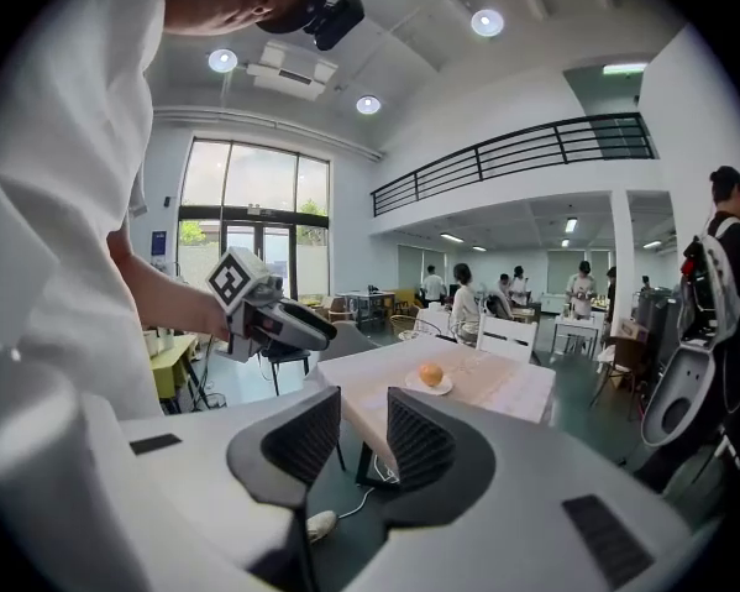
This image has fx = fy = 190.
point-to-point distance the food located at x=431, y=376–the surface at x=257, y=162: 5.45 meters
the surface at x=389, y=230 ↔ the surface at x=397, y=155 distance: 2.15 meters
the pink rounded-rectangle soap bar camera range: not found
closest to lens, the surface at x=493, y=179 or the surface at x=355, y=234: the surface at x=493, y=179
